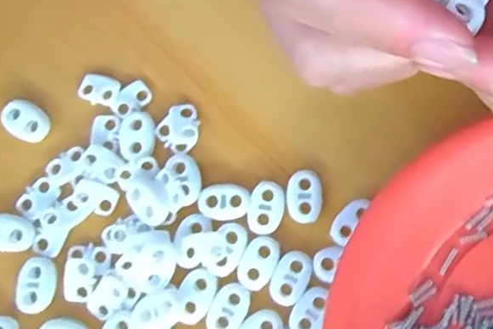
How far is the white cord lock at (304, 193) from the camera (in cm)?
25.8
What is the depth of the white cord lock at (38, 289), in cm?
25.0
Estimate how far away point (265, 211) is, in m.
0.253
